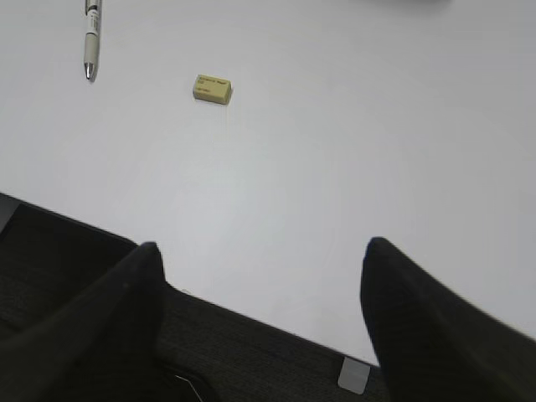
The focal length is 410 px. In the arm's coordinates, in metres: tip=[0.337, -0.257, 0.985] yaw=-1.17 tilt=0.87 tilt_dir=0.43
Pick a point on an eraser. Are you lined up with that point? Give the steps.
Eraser: at (209, 88)
Spot straight below the gripper: (276, 366)
Gap right in the picture ≈ -0.054 m
Gap up in the picture ≈ 0.217 m
Picture right, in the arm's axes = (cos(yaw), sin(yaw)) = (cos(-1.17), sin(-1.17)) = (0.390, -0.921)
Picture up, in the arm's axes = (-sin(yaw), cos(yaw)) = (0.921, 0.390)
Move = gap right × picture right + gap up × picture up = -0.054 × (0.390, -0.921) + 0.217 × (0.921, 0.390) = (0.179, 0.134) m
Target = tip + move = (0.337, -0.257) + (0.179, 0.134) = (0.516, -0.123) m
Distance to move = √(0.179² + 0.134²) = 0.224 m
Lined up (within 0.02 m)? 0.224 ≥ 0.02, so no
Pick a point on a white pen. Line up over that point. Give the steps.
White pen: at (90, 73)
Spot straight below the gripper: (276, 366)
Gap right in the picture ≈ -0.171 m
Gap up in the picture ≈ 0.243 m
Picture right, in the arm's axes = (cos(yaw), sin(yaw)) = (cos(-1.17), sin(-1.17)) = (0.390, -0.921)
Picture up, in the arm's axes = (-sin(yaw), cos(yaw)) = (0.921, 0.390)
Move = gap right × picture right + gap up × picture up = -0.171 × (0.390, -0.921) + 0.243 × (0.921, 0.390) = (0.157, 0.252) m
Target = tip + move = (0.337, -0.257) + (0.157, 0.252) = (0.494, -0.005) m
Distance to move = √(0.157² + 0.252²) = 0.297 m
Already lined up (within 0.02 m)? 0.297 ≥ 0.02, so no
